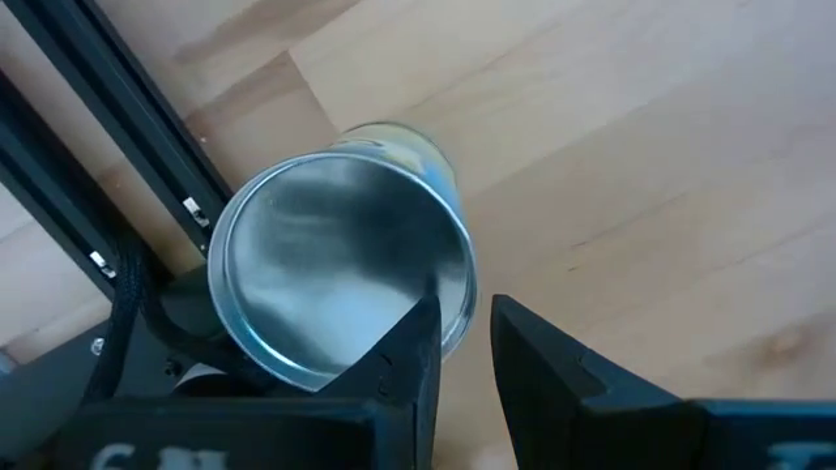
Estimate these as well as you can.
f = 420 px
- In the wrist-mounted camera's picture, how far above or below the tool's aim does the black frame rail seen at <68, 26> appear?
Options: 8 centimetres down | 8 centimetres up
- 8 centimetres up
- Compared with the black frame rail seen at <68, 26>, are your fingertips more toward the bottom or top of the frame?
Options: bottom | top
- bottom
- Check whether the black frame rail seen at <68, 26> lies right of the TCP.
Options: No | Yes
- No
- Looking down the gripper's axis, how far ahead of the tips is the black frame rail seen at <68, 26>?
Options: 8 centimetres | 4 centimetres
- 8 centimetres
